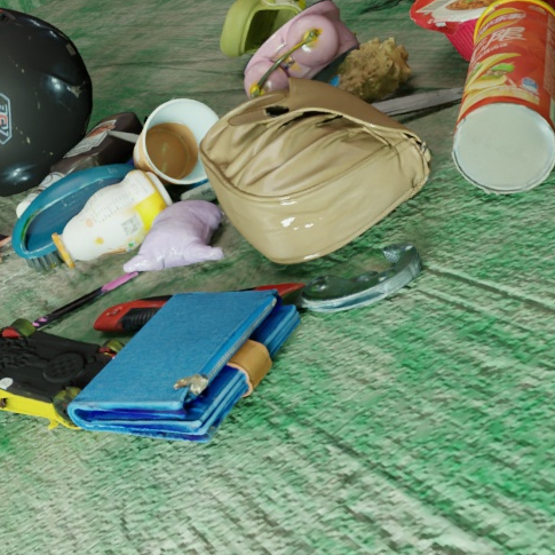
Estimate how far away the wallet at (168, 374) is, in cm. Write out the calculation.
Opposite edges: (68, 414), (298, 313)
Actual size across the line of sight ≈ 16.1 cm
Apparent size = sqrt((298 - 68)^2 + (414 - 313)^2) = 251 px
Focal length ≈ 1050 px
Depth = focal length * actual size / apparent size = 1050 * 16.1 / 251 = 67.4 cm
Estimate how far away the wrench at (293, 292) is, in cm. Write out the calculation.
Opposite edges: (94, 329), (421, 259)
Actual size across the line of sight ≈ 23.9 cm
Apparent size = sqrt((421 - 94)^2 + (329 - 259)^2) = 334 px
Depth = focal length * actual size / apparent size = 1050 * 23.9 / 334 = 75.1 cm
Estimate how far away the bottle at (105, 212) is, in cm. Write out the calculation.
Opposite edges: (156, 176), (68, 266)
Actual size across the line of sight ≈ 11.4 cm
Apparent size = sqrt((156 - 68)^2 + (266 - 176)^2) = 126 px
Depth = focal length * actual size / apparent size = 1050 * 11.4 / 126 = 95.0 cm
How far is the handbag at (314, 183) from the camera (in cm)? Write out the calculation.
Opposite edges: (236, 229), (390, 116)
Actual size across the line of sight ≈ 15.0 cm
Apparent size = sqrt((390 - 236)^2 + (229 - 116)^2) = 191 px
Depth = focal length * actual size / apparent size = 1050 * 15.0 / 191 = 82.5 cm
